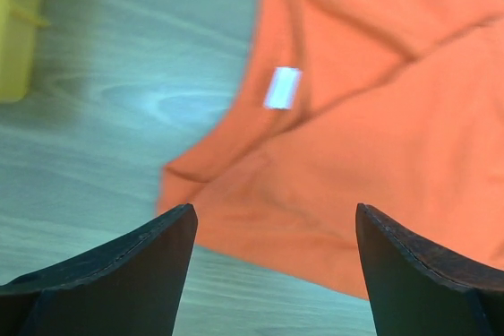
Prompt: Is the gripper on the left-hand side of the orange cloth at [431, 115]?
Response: yes

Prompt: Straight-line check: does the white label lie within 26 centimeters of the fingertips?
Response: yes

